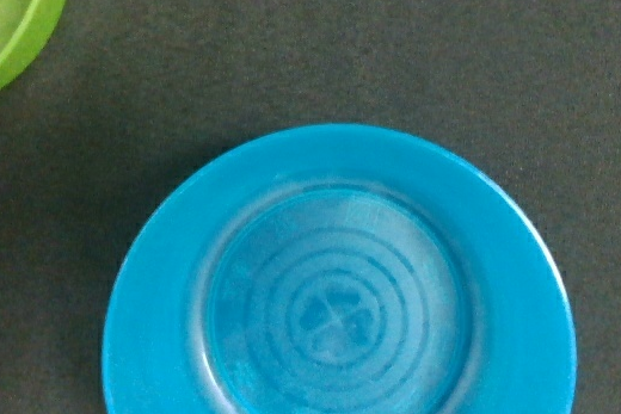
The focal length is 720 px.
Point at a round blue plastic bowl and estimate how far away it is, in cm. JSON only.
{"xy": [337, 290], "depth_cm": 23.1}
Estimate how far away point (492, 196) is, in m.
0.187
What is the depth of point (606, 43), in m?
0.231
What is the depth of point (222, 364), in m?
0.231
